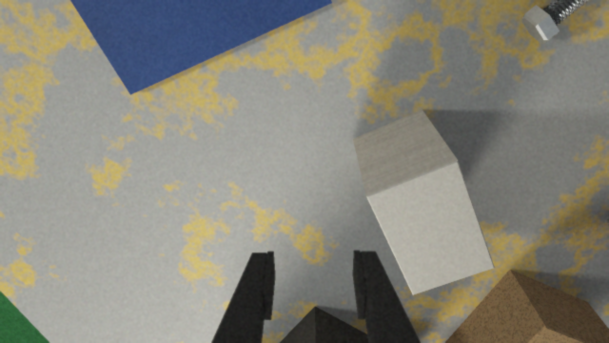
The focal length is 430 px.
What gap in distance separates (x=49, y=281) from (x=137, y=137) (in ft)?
0.410

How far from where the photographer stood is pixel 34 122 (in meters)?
0.228

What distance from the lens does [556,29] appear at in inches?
7.49

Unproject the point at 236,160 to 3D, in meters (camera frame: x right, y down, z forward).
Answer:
(-0.037, -0.006, 0.238)

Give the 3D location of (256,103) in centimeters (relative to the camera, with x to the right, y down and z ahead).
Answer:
(-2.5, -3.5, 22.3)

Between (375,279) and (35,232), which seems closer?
(375,279)

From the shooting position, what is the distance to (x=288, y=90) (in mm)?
220

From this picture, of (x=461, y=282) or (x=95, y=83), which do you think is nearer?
(x=95, y=83)

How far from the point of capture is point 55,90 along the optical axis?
220 millimetres

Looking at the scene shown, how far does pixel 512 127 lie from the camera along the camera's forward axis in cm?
22.8

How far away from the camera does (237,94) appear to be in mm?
221

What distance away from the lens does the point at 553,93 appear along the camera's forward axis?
0.721 feet

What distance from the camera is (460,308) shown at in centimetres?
28.7

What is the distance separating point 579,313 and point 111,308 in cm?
29.6

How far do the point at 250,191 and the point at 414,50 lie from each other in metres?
0.115

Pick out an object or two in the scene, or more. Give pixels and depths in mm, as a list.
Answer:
- bolt (548, 18): 188 mm
- block (422, 203): 179 mm

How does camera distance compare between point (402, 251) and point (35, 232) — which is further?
point (35, 232)

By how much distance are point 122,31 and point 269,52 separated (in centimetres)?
6.9
